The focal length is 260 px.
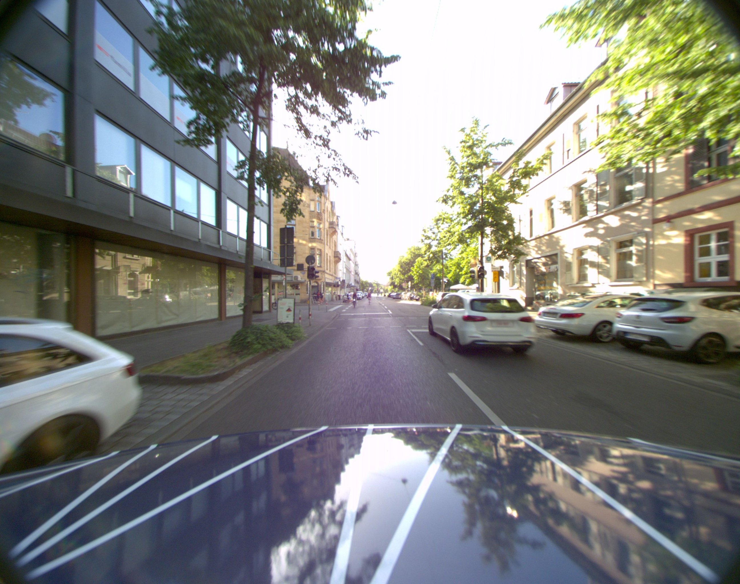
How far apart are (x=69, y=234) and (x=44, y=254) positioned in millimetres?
1468

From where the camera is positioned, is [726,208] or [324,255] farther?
[324,255]

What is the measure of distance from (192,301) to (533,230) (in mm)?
23904

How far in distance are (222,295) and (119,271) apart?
16.5ft

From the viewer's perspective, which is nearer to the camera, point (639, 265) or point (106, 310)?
point (106, 310)

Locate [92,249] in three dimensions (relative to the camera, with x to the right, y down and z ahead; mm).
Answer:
(-7364, -1214, 6873)

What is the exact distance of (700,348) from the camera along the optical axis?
17.1ft

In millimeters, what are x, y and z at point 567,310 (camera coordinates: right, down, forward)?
(5984, 473, 7945)

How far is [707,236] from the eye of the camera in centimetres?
996

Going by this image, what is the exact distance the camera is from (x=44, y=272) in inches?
246

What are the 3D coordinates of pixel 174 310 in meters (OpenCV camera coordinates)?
(-7.30, 0.57, 9.61)

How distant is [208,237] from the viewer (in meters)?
11.6

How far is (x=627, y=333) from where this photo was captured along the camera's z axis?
630 centimetres

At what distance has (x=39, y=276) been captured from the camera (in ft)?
20.1

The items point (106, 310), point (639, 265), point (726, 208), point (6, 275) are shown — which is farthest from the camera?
point (639, 265)

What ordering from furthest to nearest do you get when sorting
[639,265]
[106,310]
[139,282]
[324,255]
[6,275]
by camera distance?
[324,255]
[639,265]
[139,282]
[106,310]
[6,275]

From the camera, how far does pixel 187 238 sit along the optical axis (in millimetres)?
10199

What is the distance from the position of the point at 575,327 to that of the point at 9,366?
10.2 meters

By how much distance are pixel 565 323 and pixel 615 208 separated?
10.6m

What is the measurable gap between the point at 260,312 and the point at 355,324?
752cm

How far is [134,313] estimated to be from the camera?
26.4 feet

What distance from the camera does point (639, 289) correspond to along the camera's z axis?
40.2 ft

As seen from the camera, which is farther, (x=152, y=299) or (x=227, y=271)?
(x=227, y=271)
